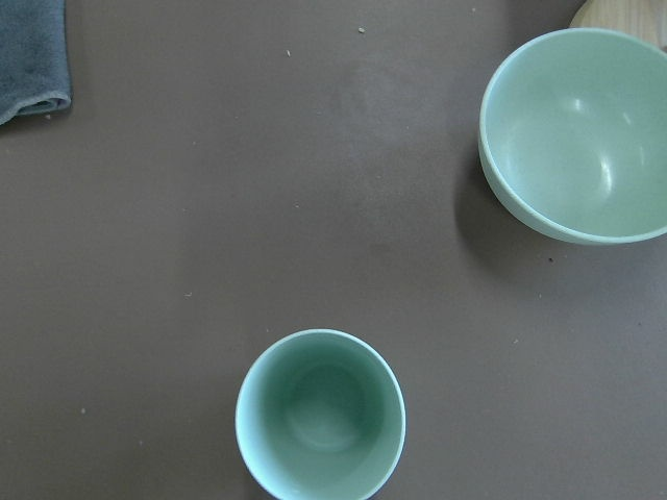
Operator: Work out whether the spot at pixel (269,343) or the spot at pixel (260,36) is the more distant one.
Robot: The spot at pixel (260,36).
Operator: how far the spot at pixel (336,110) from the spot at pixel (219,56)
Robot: 0.098 metres.
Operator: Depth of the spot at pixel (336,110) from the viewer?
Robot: 0.343 metres.
